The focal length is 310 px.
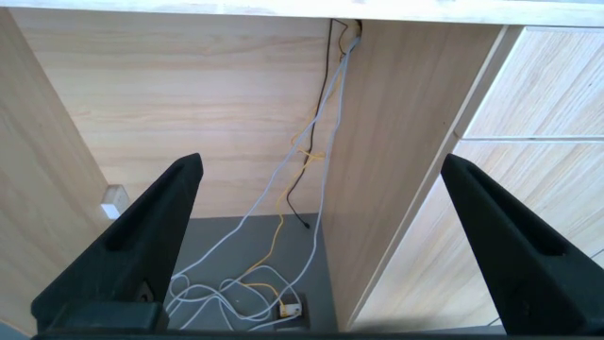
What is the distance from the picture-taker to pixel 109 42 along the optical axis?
0.69 meters

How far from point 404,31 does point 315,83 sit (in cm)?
35.3

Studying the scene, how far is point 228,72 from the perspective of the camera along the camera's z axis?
0.77 meters

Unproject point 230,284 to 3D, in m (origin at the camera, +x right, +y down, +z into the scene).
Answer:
(-0.226, 0.350, 1.034)

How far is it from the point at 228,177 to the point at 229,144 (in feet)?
0.48

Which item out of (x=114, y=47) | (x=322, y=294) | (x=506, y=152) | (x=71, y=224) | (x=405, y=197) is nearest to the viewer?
(x=506, y=152)

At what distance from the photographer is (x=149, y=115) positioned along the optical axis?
33.12 inches

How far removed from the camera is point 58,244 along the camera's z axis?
77.5 cm

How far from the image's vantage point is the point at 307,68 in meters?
0.77

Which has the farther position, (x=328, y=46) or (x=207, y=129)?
(x=207, y=129)

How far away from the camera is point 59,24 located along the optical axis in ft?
2.15

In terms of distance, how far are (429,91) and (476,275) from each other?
1.362ft

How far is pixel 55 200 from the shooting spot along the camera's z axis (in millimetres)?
758

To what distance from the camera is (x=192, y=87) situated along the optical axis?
0.79 metres

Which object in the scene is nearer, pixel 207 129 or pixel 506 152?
pixel 506 152

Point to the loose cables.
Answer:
(274, 246)

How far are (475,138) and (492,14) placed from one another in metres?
0.16

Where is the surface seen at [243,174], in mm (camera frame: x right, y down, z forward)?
(-183, -18, 1035)
